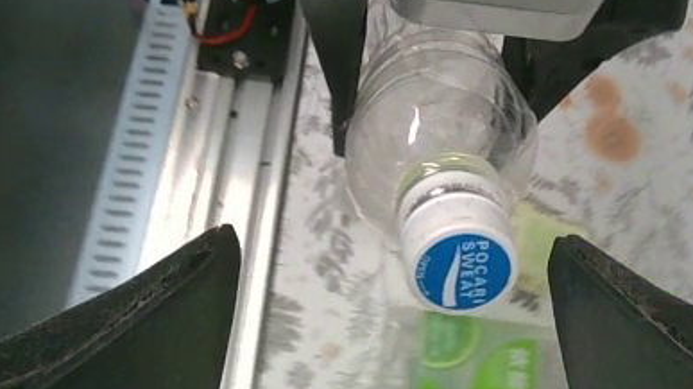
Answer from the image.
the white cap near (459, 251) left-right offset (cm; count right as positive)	+1.6
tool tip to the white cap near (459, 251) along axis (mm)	15
